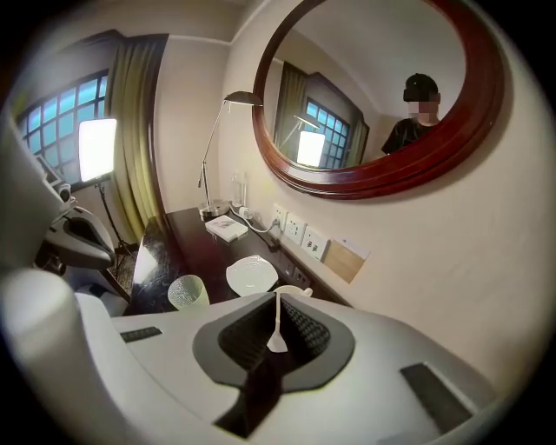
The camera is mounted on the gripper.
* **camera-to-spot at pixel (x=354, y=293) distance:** 310mm
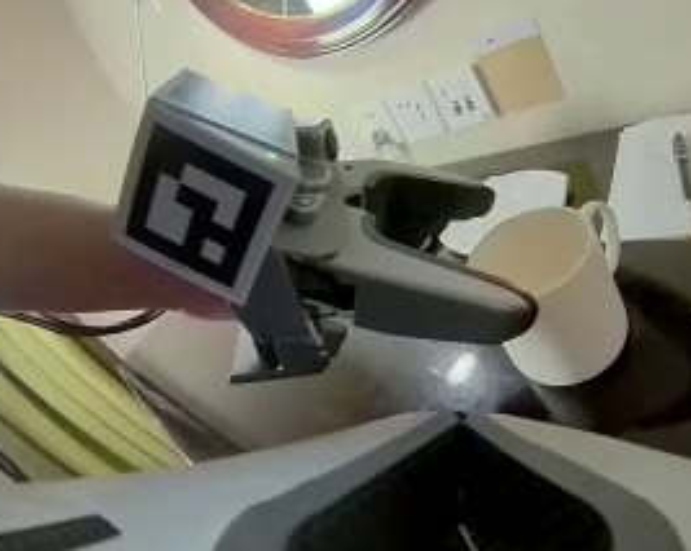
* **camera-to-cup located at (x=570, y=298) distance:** 179mm
